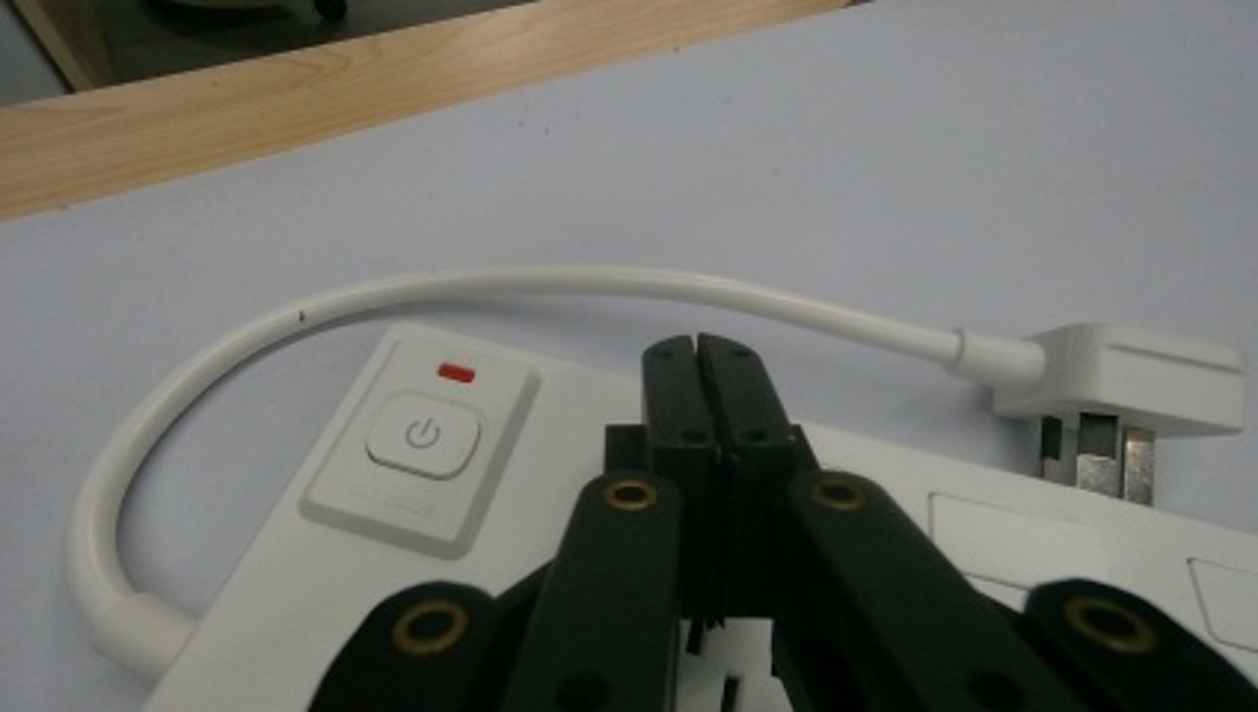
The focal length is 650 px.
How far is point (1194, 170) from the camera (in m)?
0.225
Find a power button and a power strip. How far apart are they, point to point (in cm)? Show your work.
Power button: pixel (425, 431), depth: about 11.0 cm
Power strip: pixel (455, 455), depth: about 10.8 cm
Difference across the image: about 0.7 cm
Depth difference = 11.0 - 10.8 = 0.2 cm
Straight-line distance = sqrt(difference across the image^2 + depth difference^2) = sqrt(0.7^2 + 0.2^2) = 0.7 cm
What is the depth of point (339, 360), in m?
0.150
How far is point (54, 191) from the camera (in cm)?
20.5
